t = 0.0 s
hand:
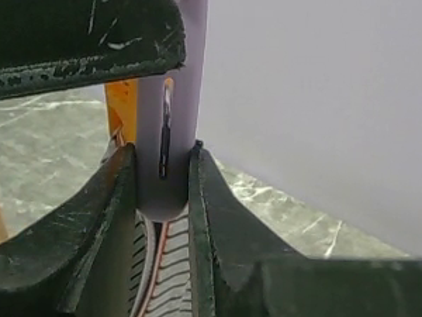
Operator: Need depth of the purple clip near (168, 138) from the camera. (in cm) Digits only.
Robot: 13.4
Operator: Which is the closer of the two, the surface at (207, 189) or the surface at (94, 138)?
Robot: surface at (207, 189)
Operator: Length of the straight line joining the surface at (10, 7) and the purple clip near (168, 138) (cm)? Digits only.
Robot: 5.3
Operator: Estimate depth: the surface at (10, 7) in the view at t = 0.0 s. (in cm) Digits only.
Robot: 9.2
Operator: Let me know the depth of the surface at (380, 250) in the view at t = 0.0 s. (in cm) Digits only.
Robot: 59.1
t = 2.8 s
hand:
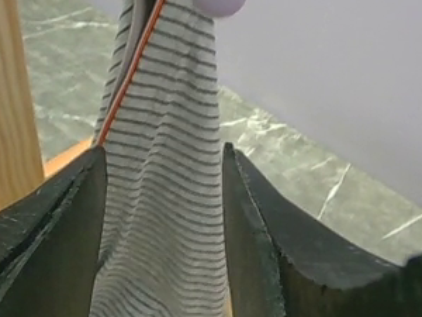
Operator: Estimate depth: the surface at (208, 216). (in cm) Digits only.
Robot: 30.3
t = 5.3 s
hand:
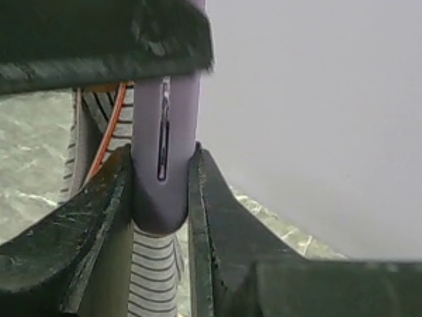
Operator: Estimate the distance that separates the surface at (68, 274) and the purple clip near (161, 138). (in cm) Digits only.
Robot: 6.0
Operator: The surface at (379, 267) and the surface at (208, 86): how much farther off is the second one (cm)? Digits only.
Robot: 56.9
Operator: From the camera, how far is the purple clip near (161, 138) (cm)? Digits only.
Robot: 12.9
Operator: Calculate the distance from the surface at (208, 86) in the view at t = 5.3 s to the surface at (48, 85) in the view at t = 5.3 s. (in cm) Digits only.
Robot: 50.7
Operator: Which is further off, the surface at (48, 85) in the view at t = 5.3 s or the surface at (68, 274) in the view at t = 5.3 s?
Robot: surface at (48, 85) in the view at t = 5.3 s
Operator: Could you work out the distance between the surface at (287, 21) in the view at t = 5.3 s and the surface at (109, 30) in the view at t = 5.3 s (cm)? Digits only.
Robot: 41.4
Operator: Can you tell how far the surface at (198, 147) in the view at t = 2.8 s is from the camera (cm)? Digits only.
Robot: 27.1
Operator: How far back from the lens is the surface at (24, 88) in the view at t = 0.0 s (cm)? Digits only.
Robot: 9.4
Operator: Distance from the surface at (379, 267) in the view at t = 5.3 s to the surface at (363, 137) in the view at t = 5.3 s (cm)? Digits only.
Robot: 50.2
